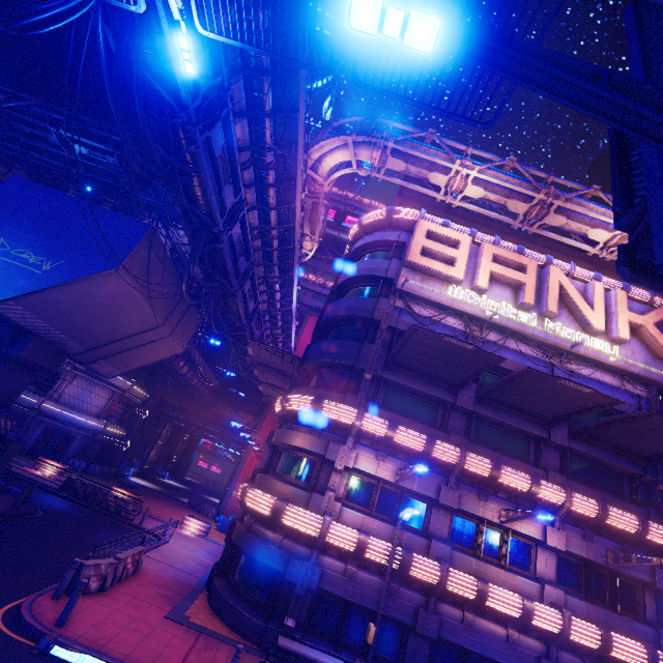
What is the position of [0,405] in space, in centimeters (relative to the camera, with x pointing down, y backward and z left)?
(351, -1573, 1570)

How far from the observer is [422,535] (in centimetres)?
1468

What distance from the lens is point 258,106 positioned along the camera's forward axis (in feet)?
43.4

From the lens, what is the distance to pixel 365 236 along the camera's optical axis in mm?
23094

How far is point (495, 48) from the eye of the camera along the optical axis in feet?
8.11

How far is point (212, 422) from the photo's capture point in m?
43.6

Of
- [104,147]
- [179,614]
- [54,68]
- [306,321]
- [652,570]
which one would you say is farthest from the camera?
[54,68]

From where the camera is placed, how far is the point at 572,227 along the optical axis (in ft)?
64.7

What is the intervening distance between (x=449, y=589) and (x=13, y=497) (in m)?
22.0

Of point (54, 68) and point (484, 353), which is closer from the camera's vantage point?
point (484, 353)

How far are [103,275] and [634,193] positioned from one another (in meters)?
17.3

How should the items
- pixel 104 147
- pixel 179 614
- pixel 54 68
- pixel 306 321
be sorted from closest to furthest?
pixel 179 614 → pixel 104 147 → pixel 306 321 → pixel 54 68

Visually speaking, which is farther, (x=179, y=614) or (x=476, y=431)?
(x=476, y=431)

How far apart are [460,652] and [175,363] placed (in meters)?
25.6

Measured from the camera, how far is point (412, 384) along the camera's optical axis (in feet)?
56.4

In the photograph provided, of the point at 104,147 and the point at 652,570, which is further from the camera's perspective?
the point at 104,147

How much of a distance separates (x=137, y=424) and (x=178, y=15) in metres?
41.5

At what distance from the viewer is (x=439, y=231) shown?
19.6m

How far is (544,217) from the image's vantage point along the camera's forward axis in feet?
66.1

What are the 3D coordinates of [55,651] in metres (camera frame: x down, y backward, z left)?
(8.01, -8.31, 6.92)

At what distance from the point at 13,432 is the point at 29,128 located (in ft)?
84.0

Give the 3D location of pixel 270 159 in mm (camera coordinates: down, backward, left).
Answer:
(-8073, -15516, 2836)

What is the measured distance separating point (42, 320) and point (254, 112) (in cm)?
1330
